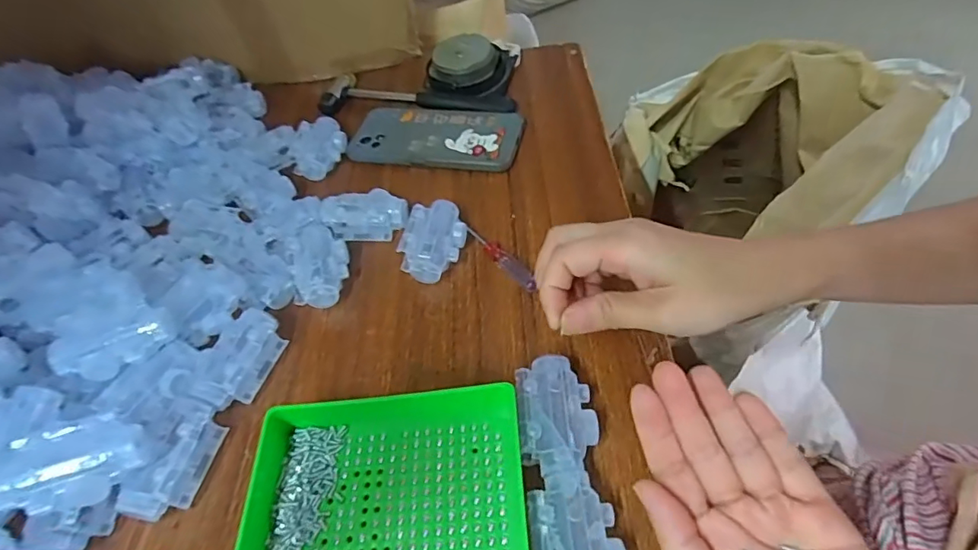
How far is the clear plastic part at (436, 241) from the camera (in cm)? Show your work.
Edges: (448, 200), (416, 280)
Physical span parallel to the image plane ~ 6.9 cm
Span in the image = sqrt((448 - 416)**2 + (280 - 200)**2) = 86 px
Focal length ~ 520 px
Distance = focal length * physical span / span in the image = 520 * 6.9 / 86 = 41.7 cm
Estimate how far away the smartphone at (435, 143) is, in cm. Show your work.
Edges: (353, 136), (519, 146)
Physical span parallel to the image plane ~ 16.4 cm
Span in the image = sqrt((519 - 353)**2 + (146 - 136)**2) = 166 px
Distance = focal length * physical span / span in the image = 520 * 16.4 / 166 = 51.4 cm
